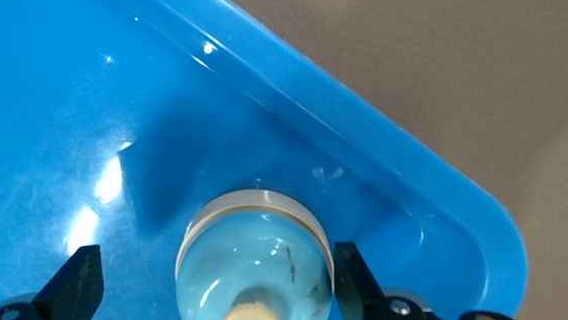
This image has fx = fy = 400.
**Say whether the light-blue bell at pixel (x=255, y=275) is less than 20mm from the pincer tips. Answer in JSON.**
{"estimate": false}

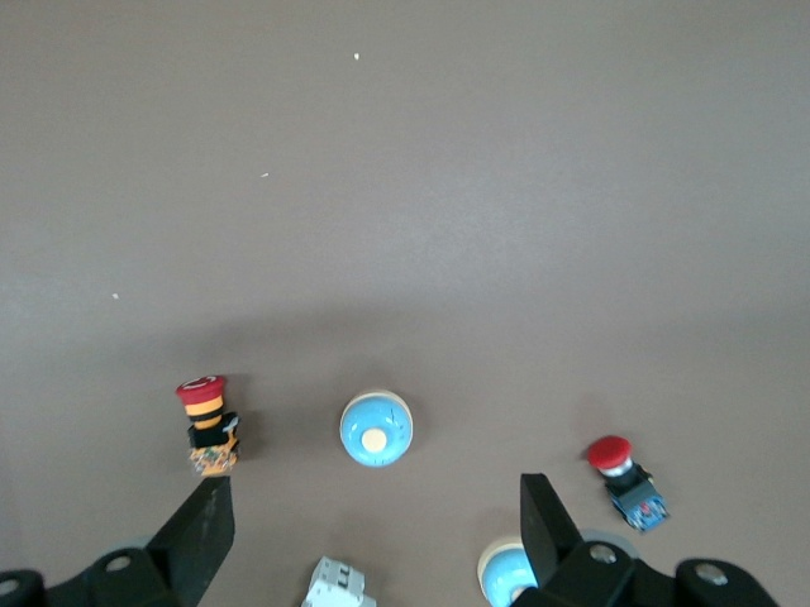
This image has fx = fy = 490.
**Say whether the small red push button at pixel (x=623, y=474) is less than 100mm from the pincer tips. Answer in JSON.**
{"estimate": false}

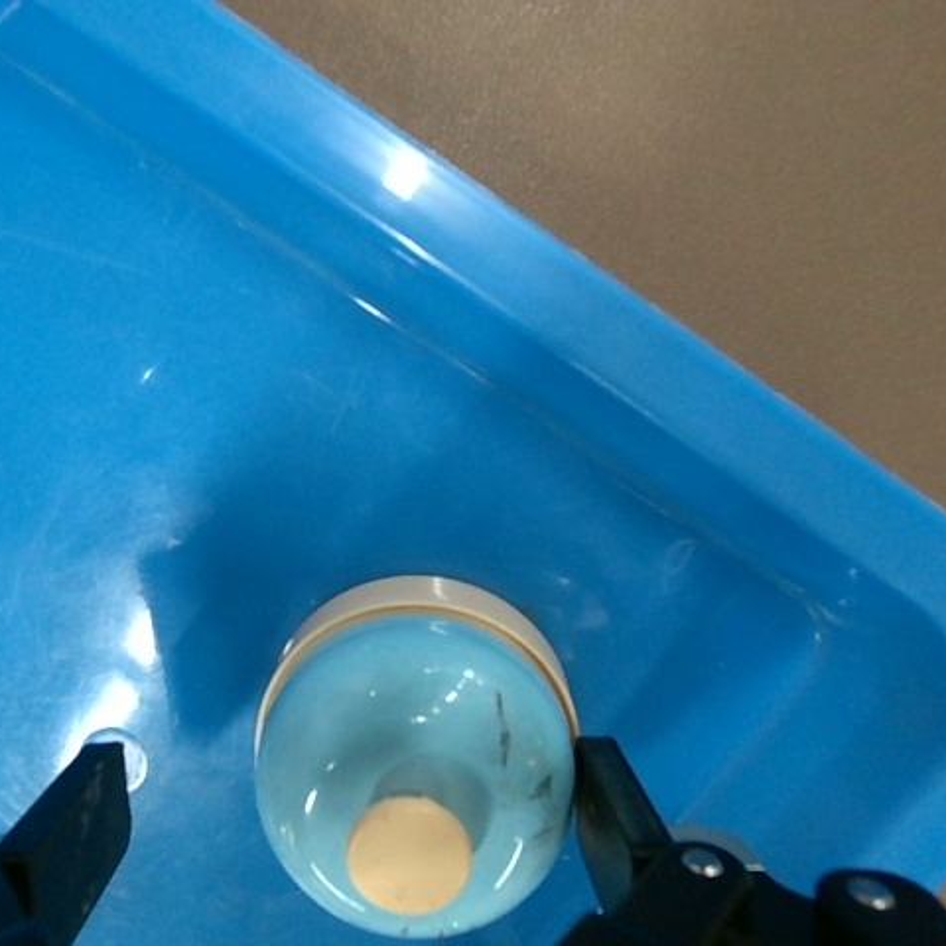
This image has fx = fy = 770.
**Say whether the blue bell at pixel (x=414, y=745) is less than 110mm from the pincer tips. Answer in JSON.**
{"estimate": true}

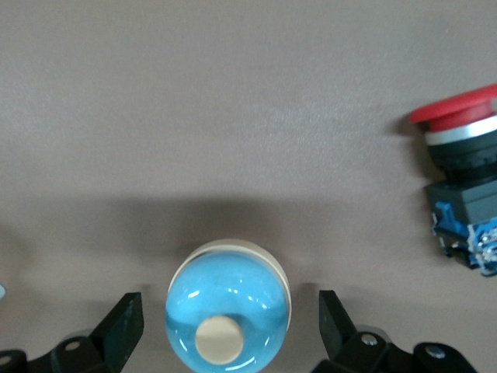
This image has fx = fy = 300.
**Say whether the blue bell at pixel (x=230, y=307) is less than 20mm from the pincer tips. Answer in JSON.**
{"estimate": false}

